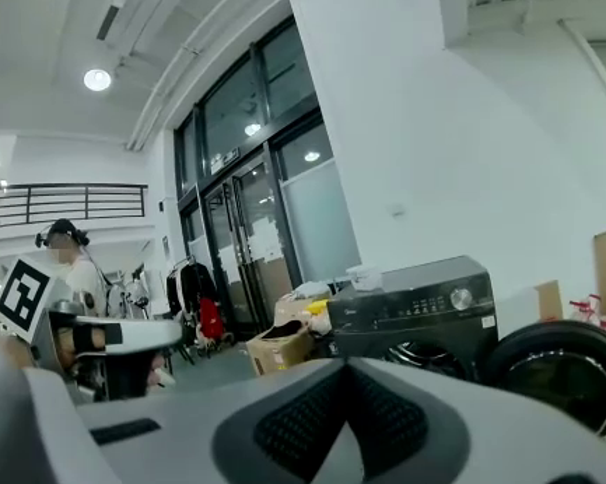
the machine at (416, 305) depth from viewpoint (cm): 57.5
closest to lens, pixel (268, 207) or pixel (420, 105): pixel (420, 105)
d(the machine at (416, 305), pixel (452, 329)) (cm): 14.1
which nearer pixel (452, 329) or pixel (416, 193): pixel (452, 329)
pixel (501, 381) observed depth (cm): 34.4
